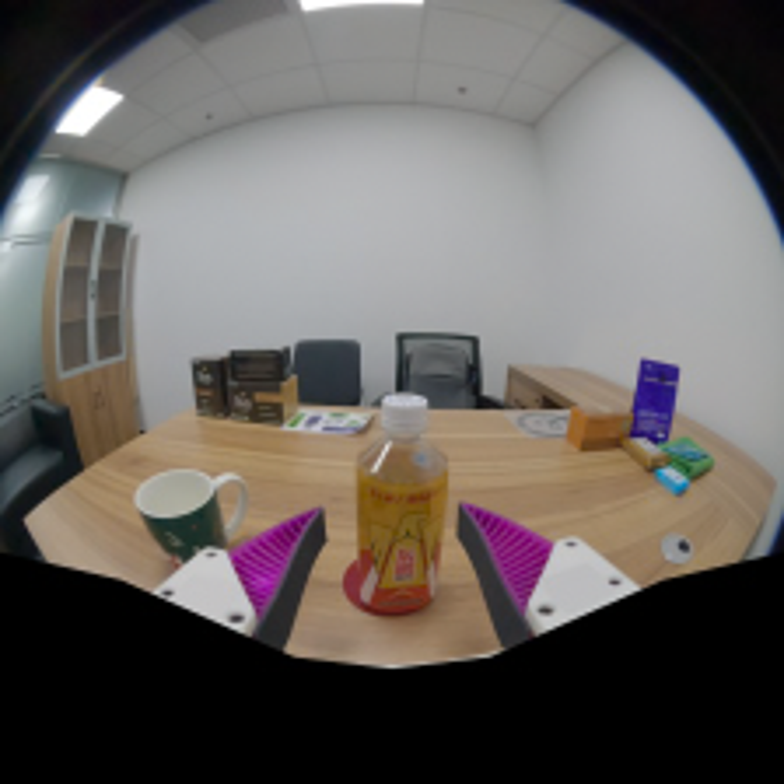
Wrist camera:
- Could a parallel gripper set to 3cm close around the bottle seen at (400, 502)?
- No.
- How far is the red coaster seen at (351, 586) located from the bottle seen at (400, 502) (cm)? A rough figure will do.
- 13cm or so.
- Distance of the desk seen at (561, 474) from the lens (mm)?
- It's about 444mm away.
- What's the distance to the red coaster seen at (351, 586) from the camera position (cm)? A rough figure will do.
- It's 23cm away.
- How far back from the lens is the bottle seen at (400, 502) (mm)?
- I'd estimate 167mm.
